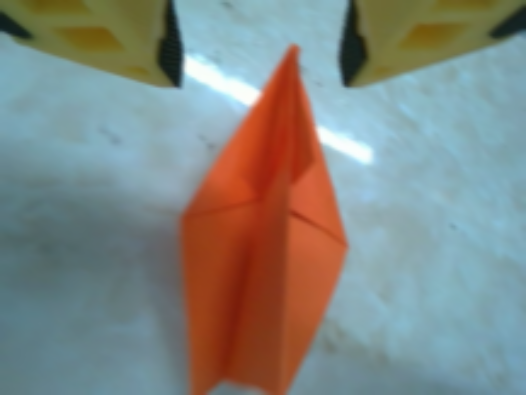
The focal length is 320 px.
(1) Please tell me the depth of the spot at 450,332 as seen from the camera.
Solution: ~21.9 centimetres.
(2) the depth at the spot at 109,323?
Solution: ~17.0 centimetres.
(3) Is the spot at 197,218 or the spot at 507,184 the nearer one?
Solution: The spot at 197,218.
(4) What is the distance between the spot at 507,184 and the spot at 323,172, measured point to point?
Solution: ~15.7 centimetres.
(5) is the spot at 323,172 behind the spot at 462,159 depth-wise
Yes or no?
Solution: No.
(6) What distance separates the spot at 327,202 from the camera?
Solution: ~19.7 centimetres.
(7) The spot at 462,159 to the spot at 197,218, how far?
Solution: ~19.7 centimetres.
